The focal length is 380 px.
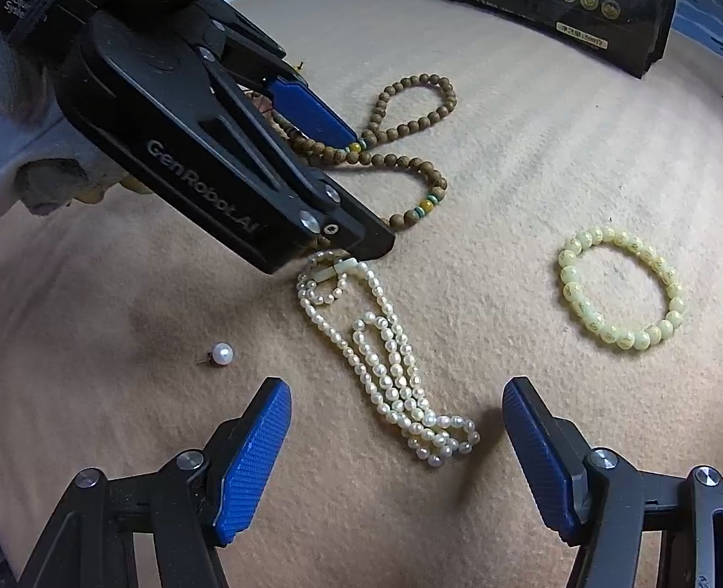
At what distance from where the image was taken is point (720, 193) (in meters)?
0.14

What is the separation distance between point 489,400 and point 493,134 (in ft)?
0.46

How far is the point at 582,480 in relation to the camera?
0.207 ft

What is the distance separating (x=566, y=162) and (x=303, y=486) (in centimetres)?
18.9

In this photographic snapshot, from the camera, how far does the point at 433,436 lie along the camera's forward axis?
0.12 metres

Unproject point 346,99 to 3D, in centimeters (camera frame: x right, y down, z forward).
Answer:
(-1.1, -12.0, 21.5)

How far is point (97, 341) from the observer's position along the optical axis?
16.6 centimetres

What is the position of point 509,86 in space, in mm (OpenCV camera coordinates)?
(91, -131, 202)

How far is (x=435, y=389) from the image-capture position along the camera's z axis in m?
0.13

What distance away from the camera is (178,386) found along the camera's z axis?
0.483ft

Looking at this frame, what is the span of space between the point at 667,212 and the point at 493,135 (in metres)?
0.10

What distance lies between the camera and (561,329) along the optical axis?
12.9cm

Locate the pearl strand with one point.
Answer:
(386, 355)

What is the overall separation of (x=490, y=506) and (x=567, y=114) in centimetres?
20.8

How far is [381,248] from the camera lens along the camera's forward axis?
153mm

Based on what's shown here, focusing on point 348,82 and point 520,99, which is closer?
point 520,99

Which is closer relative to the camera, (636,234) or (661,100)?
(636,234)

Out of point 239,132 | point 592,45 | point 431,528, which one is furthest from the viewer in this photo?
point 592,45
